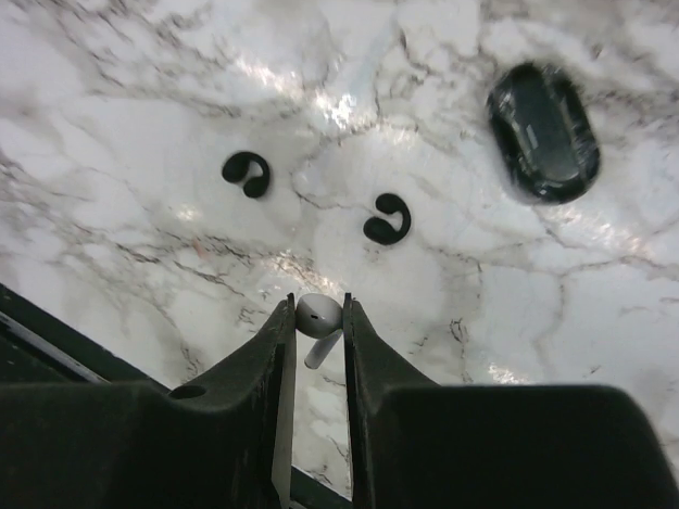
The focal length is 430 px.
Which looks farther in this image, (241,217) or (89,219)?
(89,219)

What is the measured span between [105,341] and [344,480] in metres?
0.174

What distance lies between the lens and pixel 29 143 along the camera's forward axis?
267 mm

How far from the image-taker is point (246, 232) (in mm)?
245

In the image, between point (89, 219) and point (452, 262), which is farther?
point (89, 219)

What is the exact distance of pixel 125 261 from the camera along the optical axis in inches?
10.36

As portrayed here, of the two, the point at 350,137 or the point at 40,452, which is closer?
the point at 40,452

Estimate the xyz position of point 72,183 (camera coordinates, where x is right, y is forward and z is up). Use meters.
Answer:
(-0.167, 0.265, 0.044)

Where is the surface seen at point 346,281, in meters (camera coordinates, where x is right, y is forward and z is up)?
(0.004, 0.237, -0.015)

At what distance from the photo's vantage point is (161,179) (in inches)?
9.92

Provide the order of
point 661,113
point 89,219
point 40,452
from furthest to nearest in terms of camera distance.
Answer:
point 89,219 → point 661,113 → point 40,452

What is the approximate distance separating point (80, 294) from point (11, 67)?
0.148m

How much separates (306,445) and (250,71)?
0.218 m

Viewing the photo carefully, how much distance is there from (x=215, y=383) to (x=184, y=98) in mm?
210

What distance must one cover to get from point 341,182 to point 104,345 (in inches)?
7.34

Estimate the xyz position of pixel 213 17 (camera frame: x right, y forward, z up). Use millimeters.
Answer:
(-70, 235, 131)

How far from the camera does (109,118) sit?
254mm

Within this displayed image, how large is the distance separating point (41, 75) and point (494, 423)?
1.065 ft

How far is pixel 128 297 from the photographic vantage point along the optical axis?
26.6 centimetres

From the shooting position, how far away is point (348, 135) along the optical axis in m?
0.228

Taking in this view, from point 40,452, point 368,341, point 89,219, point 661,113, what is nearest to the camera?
point 40,452

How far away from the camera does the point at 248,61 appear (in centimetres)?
23.4

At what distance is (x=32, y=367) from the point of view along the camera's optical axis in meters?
0.288
